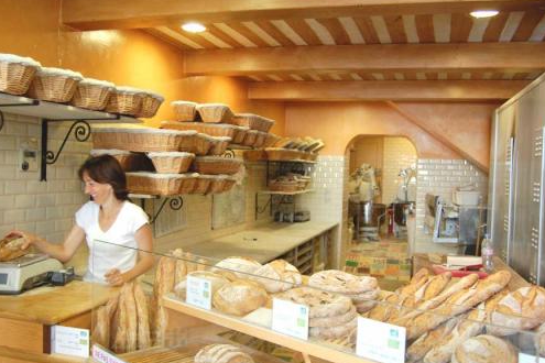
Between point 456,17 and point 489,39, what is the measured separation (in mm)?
804

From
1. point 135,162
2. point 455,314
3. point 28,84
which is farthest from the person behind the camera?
point 135,162

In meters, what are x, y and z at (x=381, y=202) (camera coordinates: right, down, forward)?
(3.14, 0.62, 15.39)

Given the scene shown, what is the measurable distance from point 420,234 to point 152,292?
6825 millimetres

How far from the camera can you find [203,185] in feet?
13.0

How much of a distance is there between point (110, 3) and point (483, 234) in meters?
4.80

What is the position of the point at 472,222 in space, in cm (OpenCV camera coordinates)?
(242, 50, 646)

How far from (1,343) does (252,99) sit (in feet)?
16.9

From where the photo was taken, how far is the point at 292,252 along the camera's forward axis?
6113 millimetres

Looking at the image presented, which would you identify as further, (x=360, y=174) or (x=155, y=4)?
(x=360, y=174)

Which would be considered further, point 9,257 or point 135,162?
point 135,162

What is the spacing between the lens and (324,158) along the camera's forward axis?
336 inches

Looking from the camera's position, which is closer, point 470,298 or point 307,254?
point 470,298

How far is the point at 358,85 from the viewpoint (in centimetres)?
684

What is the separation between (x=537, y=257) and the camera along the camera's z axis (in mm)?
3120

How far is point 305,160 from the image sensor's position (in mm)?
7515

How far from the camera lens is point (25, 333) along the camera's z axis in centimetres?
234

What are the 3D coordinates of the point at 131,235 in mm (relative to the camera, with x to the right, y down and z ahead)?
(-785, 303, 2975)

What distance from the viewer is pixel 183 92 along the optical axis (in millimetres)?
5104

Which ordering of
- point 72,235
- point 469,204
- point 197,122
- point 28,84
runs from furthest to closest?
point 469,204 > point 197,122 > point 72,235 > point 28,84

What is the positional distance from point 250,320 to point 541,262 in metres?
2.16

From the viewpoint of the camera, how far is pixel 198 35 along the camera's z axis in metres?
4.67

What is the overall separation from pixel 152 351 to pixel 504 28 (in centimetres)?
376
